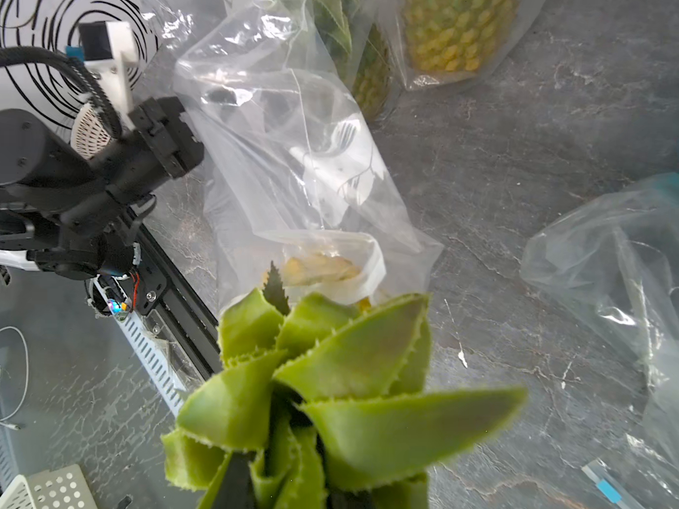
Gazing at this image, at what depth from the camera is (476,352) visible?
1.211ft

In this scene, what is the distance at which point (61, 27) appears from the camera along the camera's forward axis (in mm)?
503

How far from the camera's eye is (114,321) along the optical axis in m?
0.500

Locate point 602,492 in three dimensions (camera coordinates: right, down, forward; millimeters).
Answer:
(224, 194, 328)

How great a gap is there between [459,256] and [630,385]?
0.173 metres

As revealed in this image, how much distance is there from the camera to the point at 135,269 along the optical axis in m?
0.495

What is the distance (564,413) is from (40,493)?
646mm

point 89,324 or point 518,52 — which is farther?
point 89,324

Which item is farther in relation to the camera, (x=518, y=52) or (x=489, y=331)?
(x=518, y=52)

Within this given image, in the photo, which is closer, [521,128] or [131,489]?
[521,128]

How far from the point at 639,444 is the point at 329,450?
0.386m

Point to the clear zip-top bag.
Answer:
[303,161]

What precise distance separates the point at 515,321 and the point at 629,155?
0.184 meters

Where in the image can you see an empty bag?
(673, 315)

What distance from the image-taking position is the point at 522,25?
0.396 meters

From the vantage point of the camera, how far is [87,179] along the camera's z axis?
26.1 centimetres

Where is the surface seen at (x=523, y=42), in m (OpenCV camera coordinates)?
(0.205, -0.226, 0.410)

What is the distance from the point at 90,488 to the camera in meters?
0.460

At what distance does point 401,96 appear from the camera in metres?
0.437
